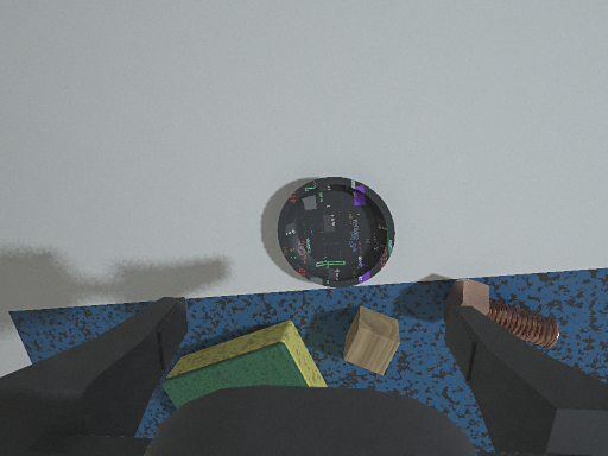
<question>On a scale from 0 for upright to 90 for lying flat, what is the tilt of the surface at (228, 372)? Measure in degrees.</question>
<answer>90</answer>
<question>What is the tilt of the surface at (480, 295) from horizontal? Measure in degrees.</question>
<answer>60</answer>
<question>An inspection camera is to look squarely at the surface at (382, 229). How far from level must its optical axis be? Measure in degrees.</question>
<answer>40</answer>
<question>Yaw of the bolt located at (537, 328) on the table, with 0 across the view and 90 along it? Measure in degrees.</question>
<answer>16</answer>
